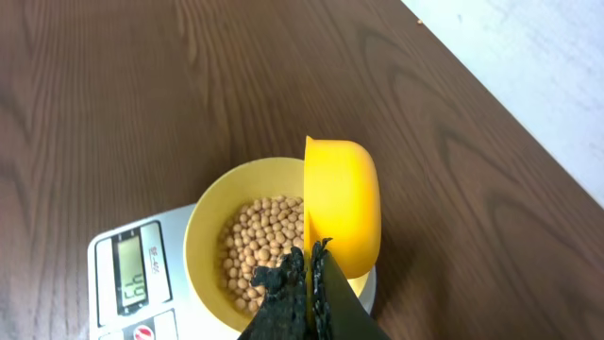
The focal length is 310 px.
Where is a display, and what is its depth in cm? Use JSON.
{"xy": [128, 246], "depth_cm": 24.9}
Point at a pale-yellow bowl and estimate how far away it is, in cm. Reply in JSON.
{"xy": [269, 178], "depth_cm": 23.5}
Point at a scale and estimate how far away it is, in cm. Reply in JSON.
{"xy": [147, 307], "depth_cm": 22.7}
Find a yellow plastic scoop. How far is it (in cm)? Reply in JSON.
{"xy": [341, 178], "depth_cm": 12.0}
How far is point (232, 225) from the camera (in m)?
0.23
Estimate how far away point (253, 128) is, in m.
0.34
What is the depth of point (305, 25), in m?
0.45
